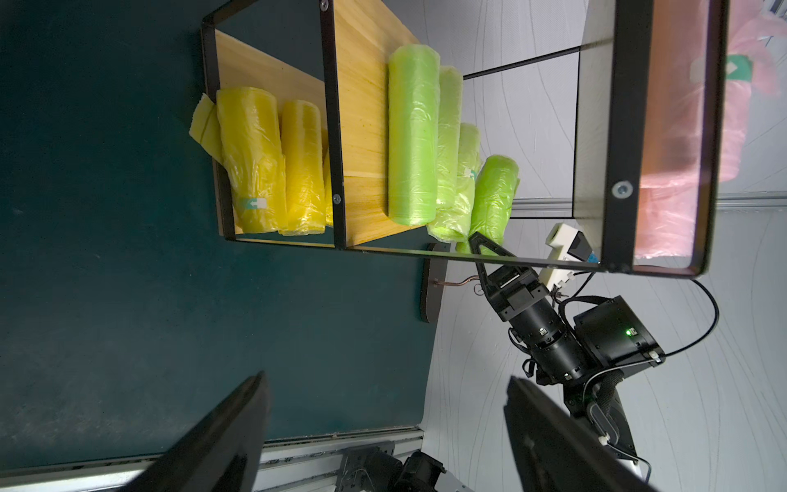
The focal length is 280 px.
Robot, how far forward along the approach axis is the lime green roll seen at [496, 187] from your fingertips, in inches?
11.5in
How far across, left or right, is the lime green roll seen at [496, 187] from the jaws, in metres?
0.141m to the right
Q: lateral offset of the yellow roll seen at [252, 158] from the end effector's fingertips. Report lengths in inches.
5.0in to the left
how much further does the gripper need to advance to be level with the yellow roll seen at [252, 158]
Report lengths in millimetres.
199mm
